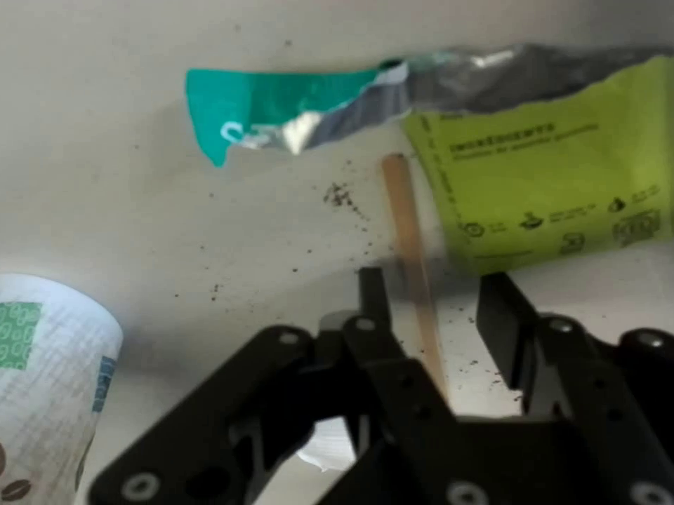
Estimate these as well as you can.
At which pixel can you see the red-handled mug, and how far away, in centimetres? I can't spot any red-handled mug.
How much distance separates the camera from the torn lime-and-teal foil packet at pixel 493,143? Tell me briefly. Looks like 12.4cm.
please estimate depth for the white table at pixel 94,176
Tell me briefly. 15.2cm.
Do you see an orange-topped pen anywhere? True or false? false
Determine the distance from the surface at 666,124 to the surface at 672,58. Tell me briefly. Around 1.6cm, point to point.
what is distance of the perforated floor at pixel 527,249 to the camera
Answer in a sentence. I can't find the perforated floor in this picture.
